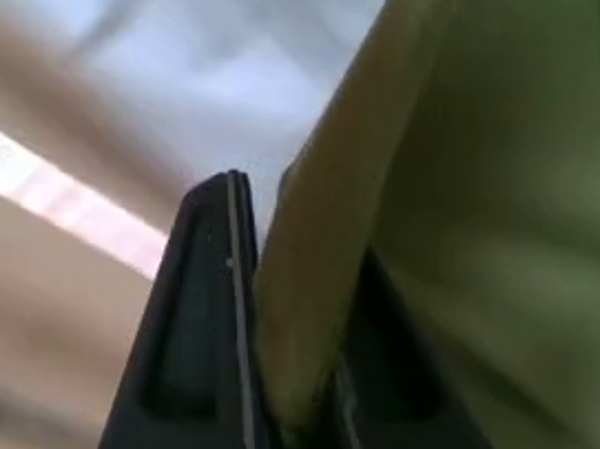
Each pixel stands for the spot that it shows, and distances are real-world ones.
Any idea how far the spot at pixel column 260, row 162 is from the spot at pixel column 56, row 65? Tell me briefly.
About 8.9 in apart.

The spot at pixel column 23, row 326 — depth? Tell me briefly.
Looks like 31.5 in.

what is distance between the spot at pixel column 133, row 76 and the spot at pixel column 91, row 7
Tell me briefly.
Around 3.1 in, point to point.

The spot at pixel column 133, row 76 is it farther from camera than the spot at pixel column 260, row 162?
No.

